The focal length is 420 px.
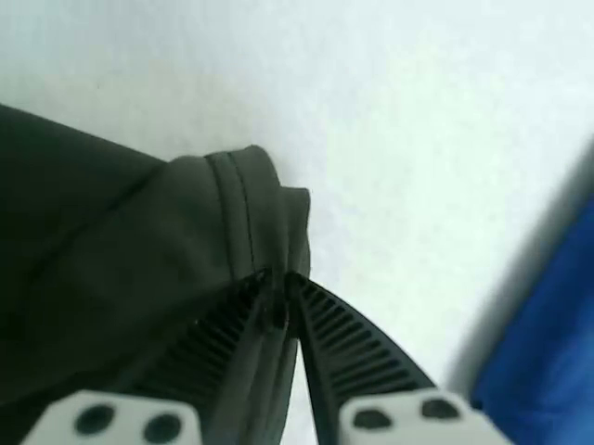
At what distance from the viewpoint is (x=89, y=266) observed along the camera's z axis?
13.0 centimetres

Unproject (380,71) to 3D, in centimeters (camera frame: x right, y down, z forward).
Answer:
(2.3, -4.7, 12.9)

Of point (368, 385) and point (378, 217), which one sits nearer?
point (368, 385)

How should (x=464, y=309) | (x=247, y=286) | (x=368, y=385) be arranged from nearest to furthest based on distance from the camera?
(x=368, y=385) < (x=247, y=286) < (x=464, y=309)

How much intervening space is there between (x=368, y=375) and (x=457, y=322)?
68mm

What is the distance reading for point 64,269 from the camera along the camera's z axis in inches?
5.10

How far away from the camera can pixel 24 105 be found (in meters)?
0.128

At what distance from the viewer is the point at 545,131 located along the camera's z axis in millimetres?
134

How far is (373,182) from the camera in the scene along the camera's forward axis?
0.135 metres

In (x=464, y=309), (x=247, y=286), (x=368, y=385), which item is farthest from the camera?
(x=464, y=309)

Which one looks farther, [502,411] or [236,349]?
[502,411]

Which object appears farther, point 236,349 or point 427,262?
point 427,262

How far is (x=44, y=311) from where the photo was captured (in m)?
0.130

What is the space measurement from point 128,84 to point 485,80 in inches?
4.33

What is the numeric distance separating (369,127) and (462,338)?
79 millimetres

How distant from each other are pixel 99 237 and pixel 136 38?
2.42 inches

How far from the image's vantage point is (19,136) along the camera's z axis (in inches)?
4.91

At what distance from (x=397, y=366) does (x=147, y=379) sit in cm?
5.2

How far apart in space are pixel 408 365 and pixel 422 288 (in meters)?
0.055

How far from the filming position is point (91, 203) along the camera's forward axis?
0.129 m

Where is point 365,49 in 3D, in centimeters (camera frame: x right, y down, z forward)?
(1.8, -5.3, 12.8)

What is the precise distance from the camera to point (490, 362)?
141mm

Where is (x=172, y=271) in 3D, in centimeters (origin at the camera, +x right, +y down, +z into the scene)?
(-4.2, 1.5, 13.2)
